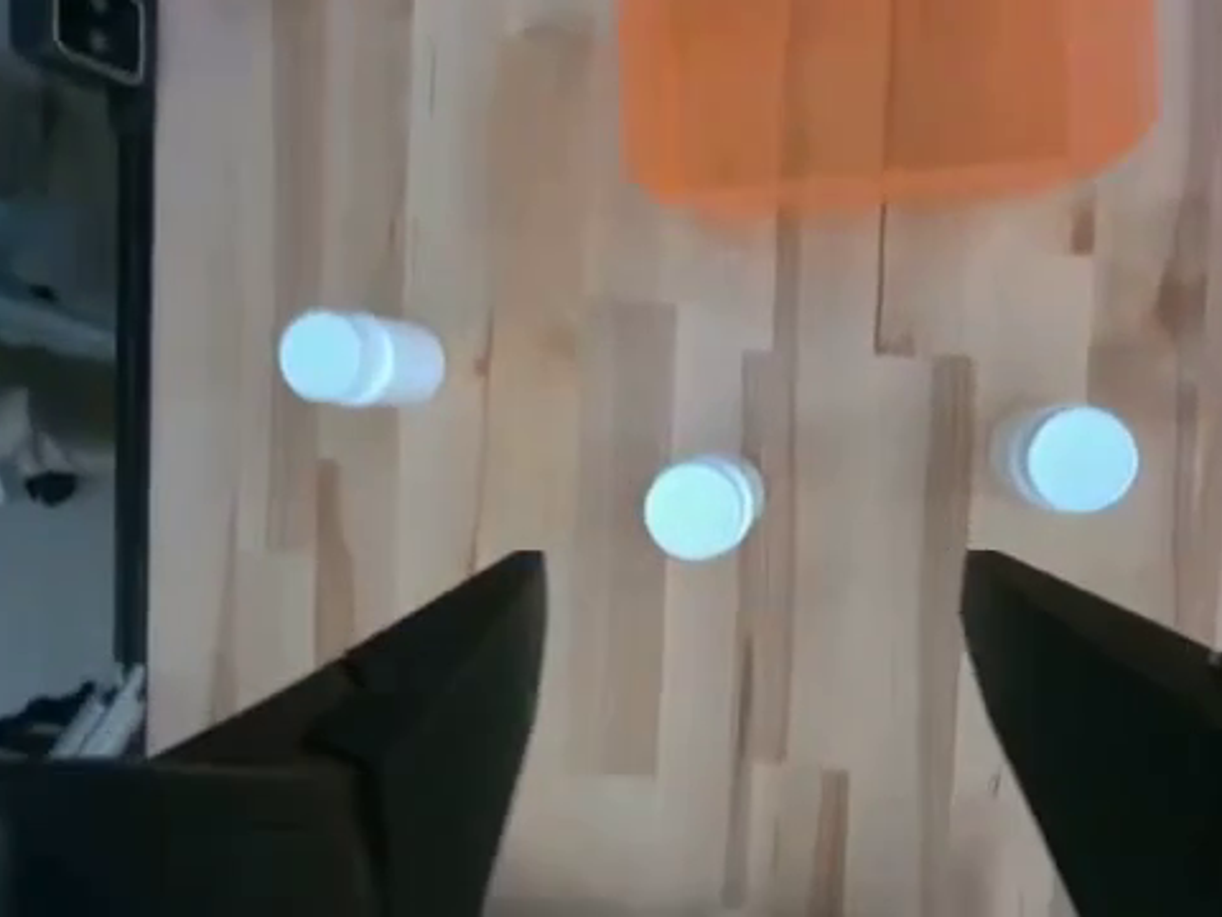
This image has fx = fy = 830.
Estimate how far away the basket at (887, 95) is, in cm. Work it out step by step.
Physical size ≈ 21.8 cm
Edges: (622, 110), (1157, 110)
Size in pixels = 1157 − 622 = 535 px
Depth = focal length × physical size / size in pixels = 830 × 21.8 / 535 = 33.8 cm
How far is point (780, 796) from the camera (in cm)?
37.4
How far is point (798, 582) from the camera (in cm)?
36.9
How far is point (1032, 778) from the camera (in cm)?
9.1
